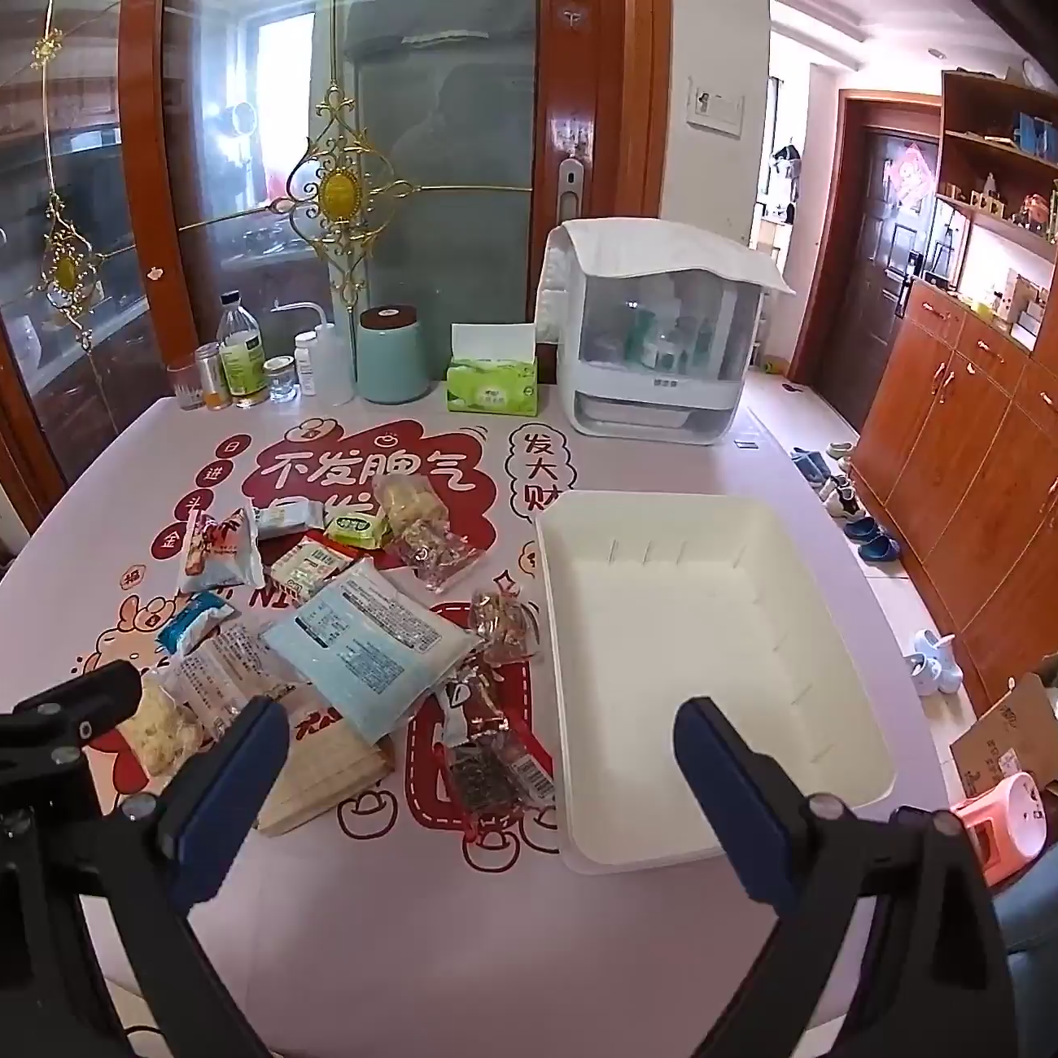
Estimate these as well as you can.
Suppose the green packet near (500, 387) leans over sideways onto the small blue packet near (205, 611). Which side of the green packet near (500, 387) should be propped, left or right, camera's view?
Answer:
left
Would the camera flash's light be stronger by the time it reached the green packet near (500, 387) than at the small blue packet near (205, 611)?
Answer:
no
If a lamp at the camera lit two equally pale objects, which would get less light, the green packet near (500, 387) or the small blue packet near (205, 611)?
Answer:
the green packet
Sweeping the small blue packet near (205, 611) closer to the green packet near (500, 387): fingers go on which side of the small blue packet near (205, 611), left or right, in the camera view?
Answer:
left
